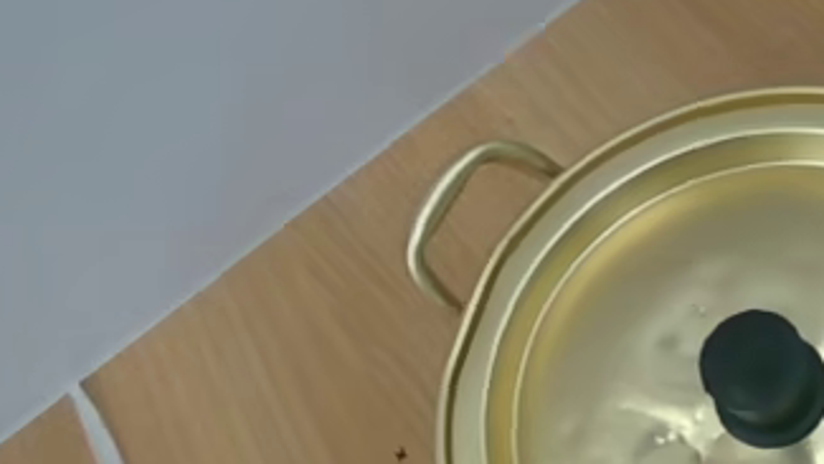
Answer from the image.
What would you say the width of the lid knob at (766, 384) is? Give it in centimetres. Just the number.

2.4

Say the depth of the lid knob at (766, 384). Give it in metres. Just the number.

0.211

